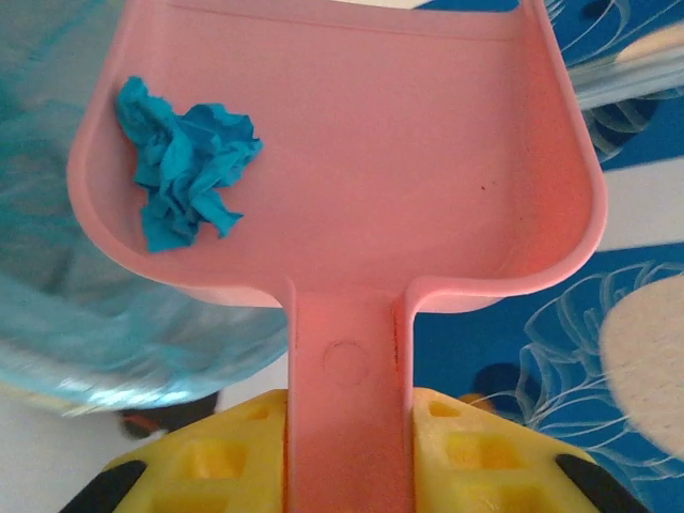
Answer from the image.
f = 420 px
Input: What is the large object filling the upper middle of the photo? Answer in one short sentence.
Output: It is a pink dustpan.
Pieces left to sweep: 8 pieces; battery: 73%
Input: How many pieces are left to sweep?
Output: 8 pieces
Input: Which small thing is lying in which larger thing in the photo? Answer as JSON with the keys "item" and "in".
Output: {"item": "crumpled blue piece", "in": "pink dustpan"}
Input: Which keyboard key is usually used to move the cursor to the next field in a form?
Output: The Tab key
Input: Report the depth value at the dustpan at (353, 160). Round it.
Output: ~14 centimetres
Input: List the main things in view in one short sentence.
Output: There is a pink dustpan, a crumpled blue piece of material, yellow gripper fingers, a bluish plastic bag and a blue patterned surface.
